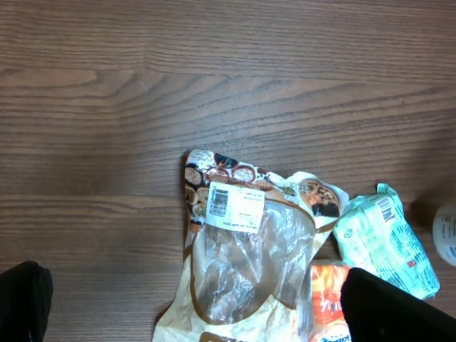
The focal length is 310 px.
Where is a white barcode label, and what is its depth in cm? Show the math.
Position in the image: (236, 202)
Opposite edges: (208, 203), (262, 213)
Span in pixels = sqrt((262 - 208)**2 + (213 - 203)**2) = 55 px
Real span ~ 4.8 cm
Depth = focal length * real span / span in pixels = 310 * 4.8 / 55 = 27.1 cm
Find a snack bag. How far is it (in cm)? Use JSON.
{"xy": [379, 245], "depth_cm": 31.3}
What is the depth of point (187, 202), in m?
0.289
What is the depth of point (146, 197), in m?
0.309
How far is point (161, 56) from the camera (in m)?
0.305
